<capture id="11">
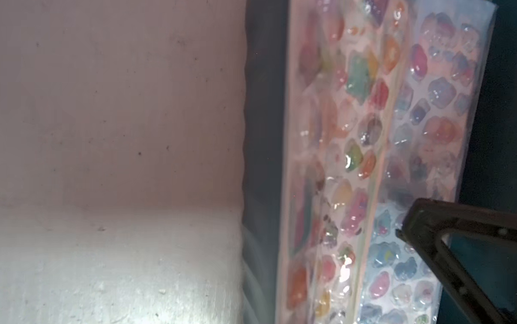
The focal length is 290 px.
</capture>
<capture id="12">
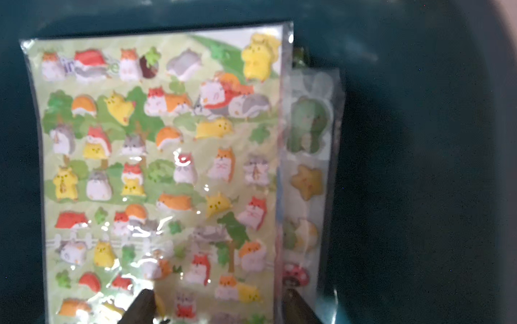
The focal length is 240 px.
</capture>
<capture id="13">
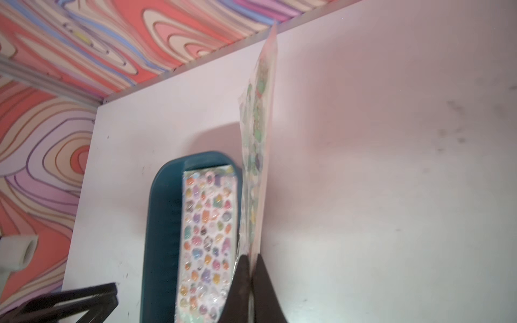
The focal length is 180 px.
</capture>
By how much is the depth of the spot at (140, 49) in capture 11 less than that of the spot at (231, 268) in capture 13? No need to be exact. 11 cm.
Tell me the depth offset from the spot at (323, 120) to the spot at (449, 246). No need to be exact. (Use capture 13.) -7 cm.
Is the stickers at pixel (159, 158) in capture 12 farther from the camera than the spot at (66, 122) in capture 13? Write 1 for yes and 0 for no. 0
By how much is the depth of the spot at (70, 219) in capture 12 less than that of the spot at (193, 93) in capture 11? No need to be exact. 3 cm.
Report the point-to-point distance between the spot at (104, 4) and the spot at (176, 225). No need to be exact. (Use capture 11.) 8 cm.
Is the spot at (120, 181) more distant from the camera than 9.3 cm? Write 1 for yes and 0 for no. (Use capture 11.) 1
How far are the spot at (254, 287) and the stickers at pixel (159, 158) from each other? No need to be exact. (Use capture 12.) 6 cm.
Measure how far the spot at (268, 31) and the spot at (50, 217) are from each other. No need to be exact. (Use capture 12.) 12 cm.
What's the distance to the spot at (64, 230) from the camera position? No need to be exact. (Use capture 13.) 55 cm.
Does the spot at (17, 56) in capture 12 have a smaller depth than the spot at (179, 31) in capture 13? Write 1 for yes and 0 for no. 1
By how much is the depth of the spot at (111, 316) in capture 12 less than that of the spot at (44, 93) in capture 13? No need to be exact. 43 cm.
